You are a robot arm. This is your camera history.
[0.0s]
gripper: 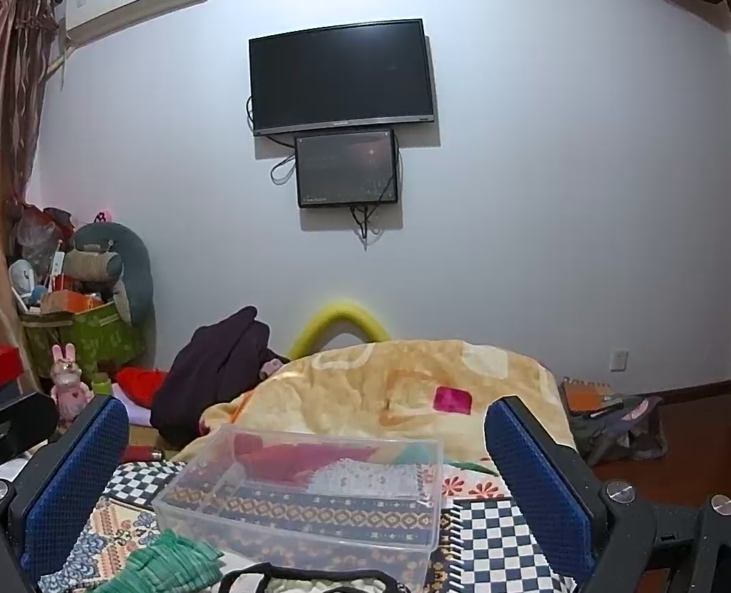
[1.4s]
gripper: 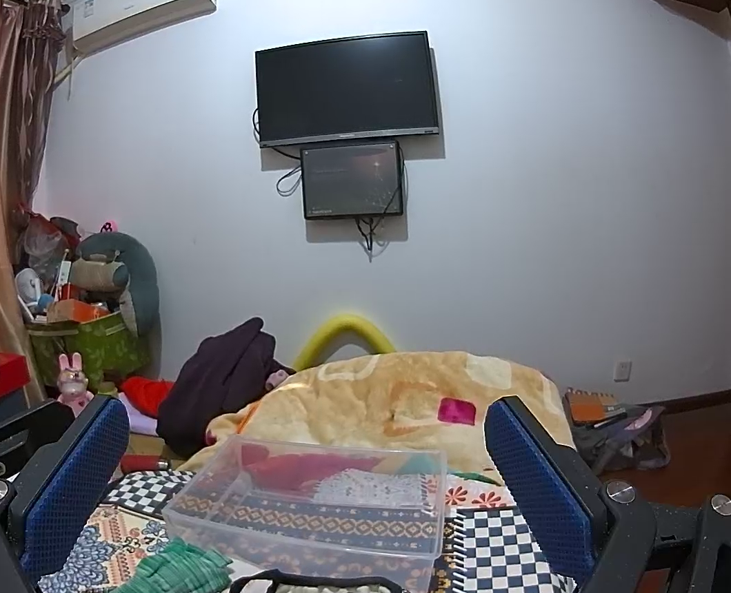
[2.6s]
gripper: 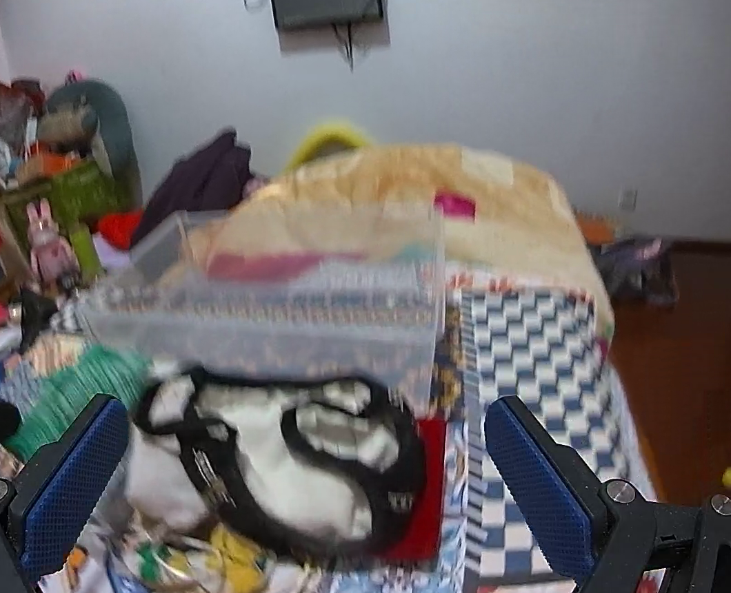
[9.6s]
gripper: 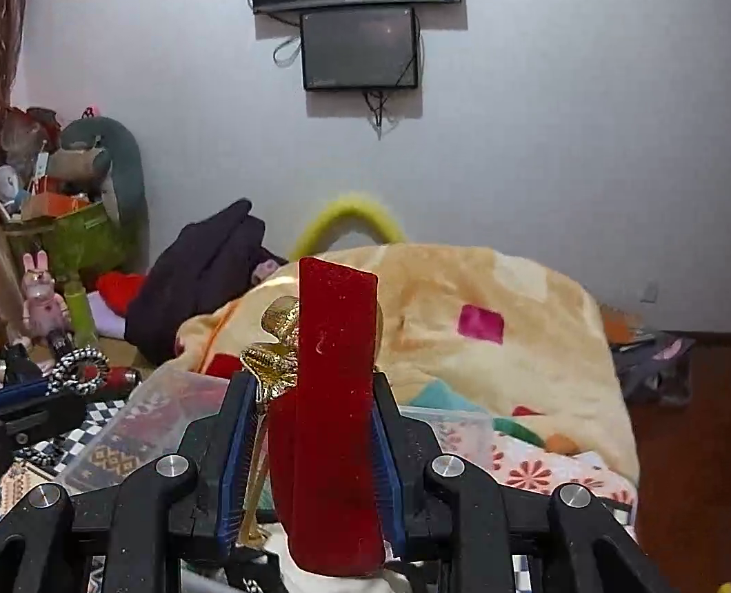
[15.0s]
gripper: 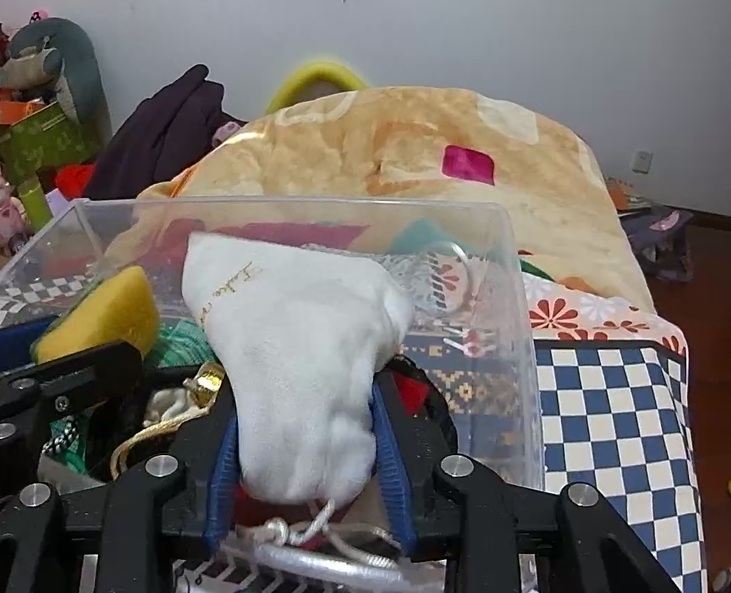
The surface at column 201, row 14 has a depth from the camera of 4 ft.
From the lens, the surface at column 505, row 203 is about 2 ft away.
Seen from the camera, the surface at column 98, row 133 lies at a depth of 5 ft.
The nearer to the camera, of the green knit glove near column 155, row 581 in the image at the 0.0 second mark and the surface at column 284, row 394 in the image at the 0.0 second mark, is the green knit glove near column 155, row 581 in the image at the 0.0 second mark.
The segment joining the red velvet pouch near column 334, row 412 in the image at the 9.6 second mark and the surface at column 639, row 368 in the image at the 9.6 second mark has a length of 5 ft.
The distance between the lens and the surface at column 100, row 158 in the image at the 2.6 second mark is 5 ft.
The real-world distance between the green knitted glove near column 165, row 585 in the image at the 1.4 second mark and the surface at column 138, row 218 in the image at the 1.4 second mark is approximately 6 ft.
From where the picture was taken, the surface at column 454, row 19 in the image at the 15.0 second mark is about 4 ft away.
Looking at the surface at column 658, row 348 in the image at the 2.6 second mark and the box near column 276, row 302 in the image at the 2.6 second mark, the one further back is the surface at column 658, row 348 in the image at the 2.6 second mark.
